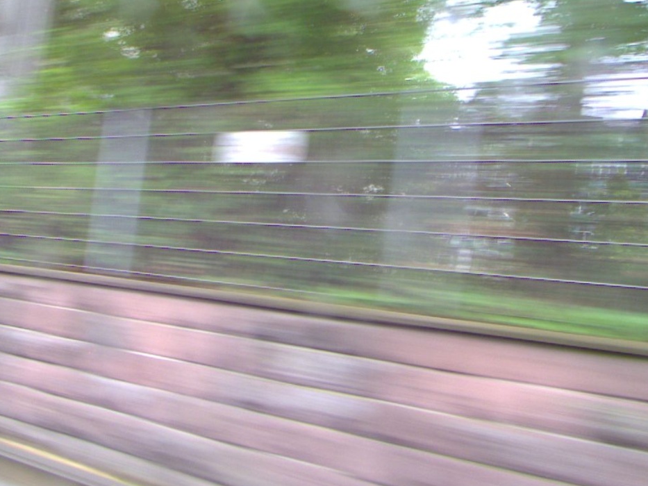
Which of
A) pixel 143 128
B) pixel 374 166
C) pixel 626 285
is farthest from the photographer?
pixel 143 128

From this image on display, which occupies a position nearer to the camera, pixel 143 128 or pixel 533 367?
pixel 533 367

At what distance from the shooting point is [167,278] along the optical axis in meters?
4.74

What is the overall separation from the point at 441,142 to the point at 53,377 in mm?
3364

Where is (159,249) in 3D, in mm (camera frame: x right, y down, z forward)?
(-1250, 47, 5116)

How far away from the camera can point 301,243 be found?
4650 millimetres

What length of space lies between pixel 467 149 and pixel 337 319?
1.20 m

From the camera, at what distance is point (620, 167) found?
13.8 ft

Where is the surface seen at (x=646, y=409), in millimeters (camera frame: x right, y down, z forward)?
(1479, 746, 3223)

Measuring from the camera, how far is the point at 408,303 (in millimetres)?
3887

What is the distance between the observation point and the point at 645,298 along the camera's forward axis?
3.61 m

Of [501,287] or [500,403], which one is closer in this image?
[500,403]

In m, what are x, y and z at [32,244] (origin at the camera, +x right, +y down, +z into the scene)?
(-2.53, 0.02, 5.79)

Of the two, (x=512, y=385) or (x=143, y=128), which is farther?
(x=143, y=128)

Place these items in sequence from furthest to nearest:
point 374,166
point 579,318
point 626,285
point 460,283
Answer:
point 374,166 > point 460,283 > point 626,285 > point 579,318

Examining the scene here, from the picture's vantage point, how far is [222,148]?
4841 millimetres

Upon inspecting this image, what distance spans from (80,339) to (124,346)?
44 centimetres

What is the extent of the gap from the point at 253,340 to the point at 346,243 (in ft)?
2.81

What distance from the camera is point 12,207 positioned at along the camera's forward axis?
592cm

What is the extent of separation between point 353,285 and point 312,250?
0.39 m

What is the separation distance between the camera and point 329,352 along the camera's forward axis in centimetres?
407

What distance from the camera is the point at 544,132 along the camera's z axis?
4.01 meters

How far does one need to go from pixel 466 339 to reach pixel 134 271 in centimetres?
250
